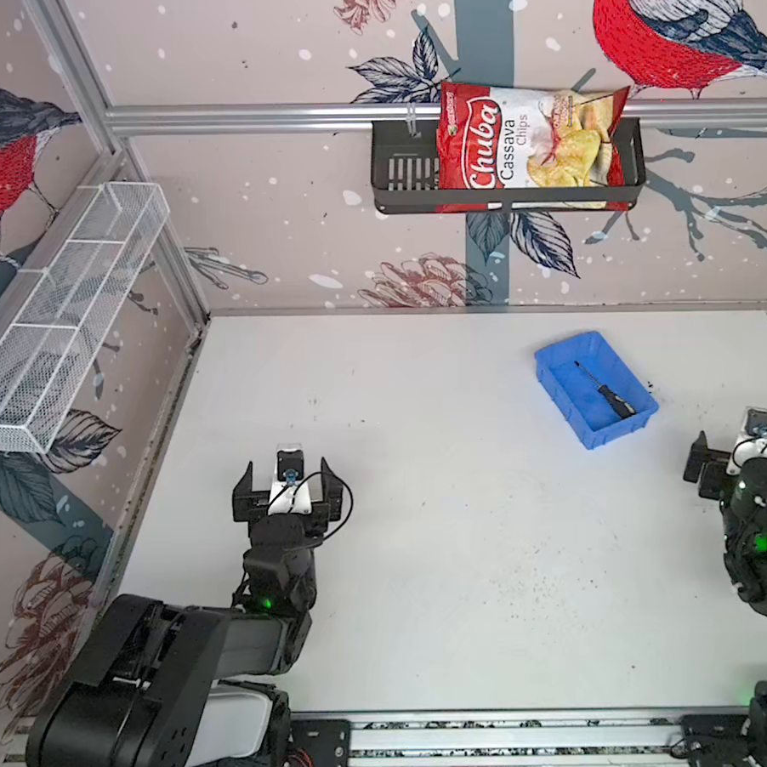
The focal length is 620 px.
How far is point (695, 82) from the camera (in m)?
0.930
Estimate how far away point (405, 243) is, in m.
1.167
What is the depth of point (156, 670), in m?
0.488
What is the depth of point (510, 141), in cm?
89.3
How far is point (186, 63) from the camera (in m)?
0.909
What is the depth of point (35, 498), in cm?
81.9
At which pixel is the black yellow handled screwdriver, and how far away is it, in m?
(622, 409), 1.053 m
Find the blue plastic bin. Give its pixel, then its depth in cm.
(572, 371), 112.6 cm
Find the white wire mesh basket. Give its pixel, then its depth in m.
(17, 402), 0.708 m
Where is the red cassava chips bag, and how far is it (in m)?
(488, 136), 0.891 m
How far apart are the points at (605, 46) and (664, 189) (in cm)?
27.9
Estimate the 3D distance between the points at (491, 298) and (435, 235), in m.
0.187
